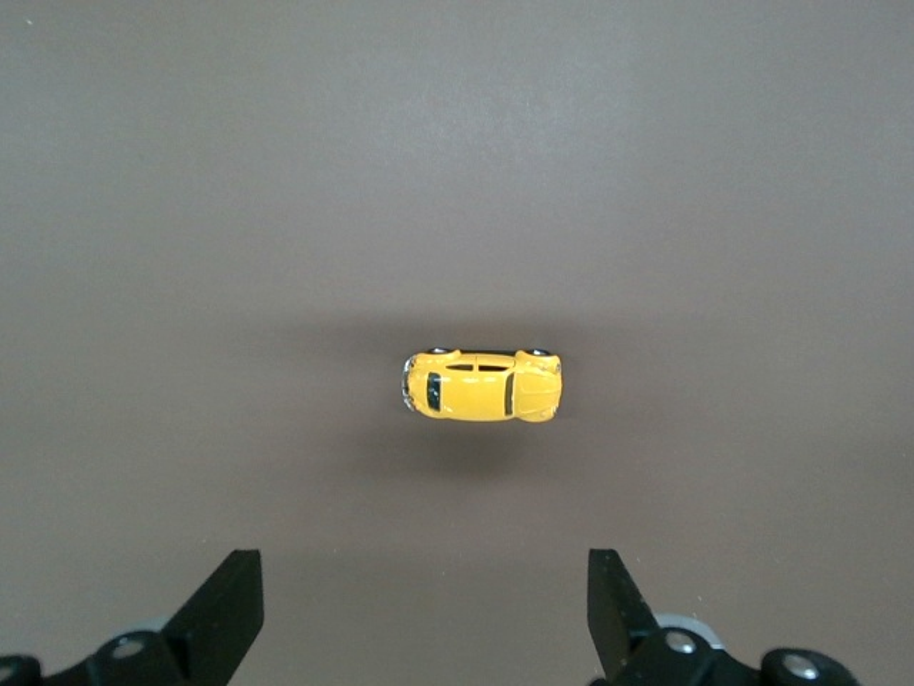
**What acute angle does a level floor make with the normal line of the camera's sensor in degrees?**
77°

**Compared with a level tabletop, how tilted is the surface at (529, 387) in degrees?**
9°

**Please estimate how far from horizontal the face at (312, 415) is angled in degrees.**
0°

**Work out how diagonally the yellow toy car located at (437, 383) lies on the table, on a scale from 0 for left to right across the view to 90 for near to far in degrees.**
1°

